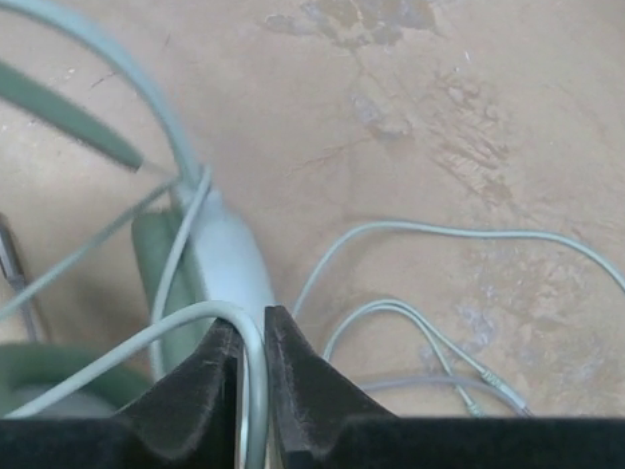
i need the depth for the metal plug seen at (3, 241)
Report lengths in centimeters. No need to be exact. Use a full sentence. In this image, the depth of the metal plug seen at (3, 241) is roughly 34 cm.
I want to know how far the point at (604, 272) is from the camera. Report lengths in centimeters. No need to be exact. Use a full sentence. The z-distance from the camera to the point at (604, 272) is 41 cm.
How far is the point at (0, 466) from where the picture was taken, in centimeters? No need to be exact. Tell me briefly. The camera depth at the point at (0, 466) is 3 cm.
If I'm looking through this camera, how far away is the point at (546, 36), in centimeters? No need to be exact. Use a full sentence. Relative to the camera, the point at (546, 36) sits at a depth of 42 cm.
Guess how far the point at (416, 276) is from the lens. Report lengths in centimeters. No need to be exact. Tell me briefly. The point at (416, 276) sits 38 cm from the camera.
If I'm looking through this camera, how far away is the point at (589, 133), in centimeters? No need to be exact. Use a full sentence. The distance from the camera to the point at (589, 133) comes out to 42 cm.
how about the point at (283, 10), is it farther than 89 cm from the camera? no
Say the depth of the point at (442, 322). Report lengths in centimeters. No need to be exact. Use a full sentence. The estimated depth of the point at (442, 322) from the camera is 38 cm.
